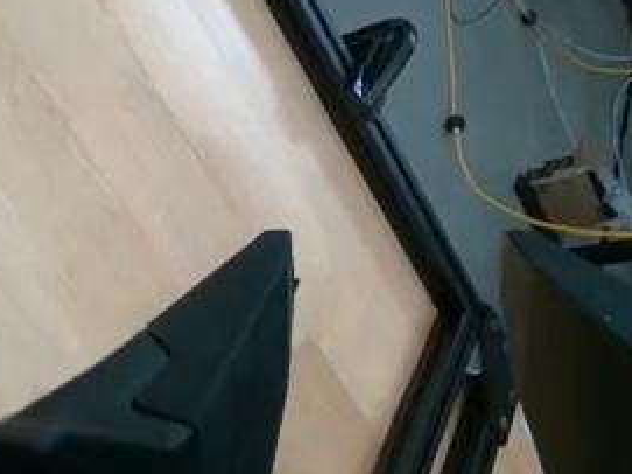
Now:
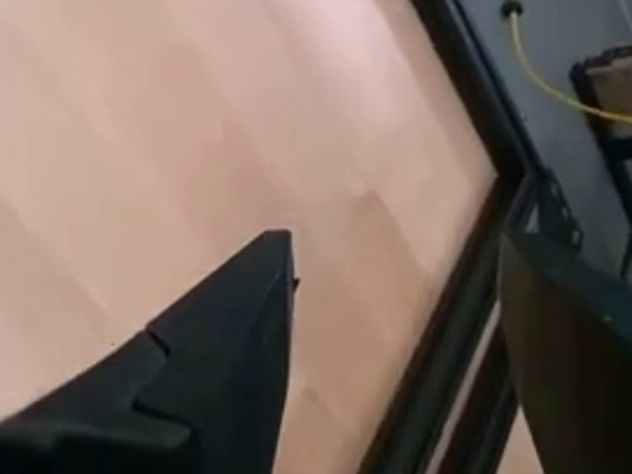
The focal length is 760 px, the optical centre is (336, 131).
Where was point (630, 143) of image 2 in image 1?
[577, 252]
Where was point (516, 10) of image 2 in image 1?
[459, 125]
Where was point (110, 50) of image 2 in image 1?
[45, 217]
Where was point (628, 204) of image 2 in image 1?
hidden
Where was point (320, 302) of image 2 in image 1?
hidden
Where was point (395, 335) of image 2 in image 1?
out of view
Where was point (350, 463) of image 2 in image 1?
out of view
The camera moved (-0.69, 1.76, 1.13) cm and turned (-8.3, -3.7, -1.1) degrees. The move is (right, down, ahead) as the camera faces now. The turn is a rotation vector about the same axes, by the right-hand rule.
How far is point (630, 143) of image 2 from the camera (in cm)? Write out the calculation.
In image 1: (577, 252)
Lens distortion: small
Corrected for the turn = (577, 252) rotated by (8.3, 3.7, 1.1) degrees = (627, 147)
Parallax in y = 147 - 143 = 4 px, too small to triangulate
Depth ≈ 259.2 cm
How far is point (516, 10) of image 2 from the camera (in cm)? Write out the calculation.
In image 1: (459, 125)
Lens distortion: small
Corrected for the turn = (459, 125) rotated by (8.3, 3.7, 1.1) degrees = (513, 16)
Parallax in y = 16 - 10 = 6 px, too small to triangulate
Depth ≈ 237.0 cm
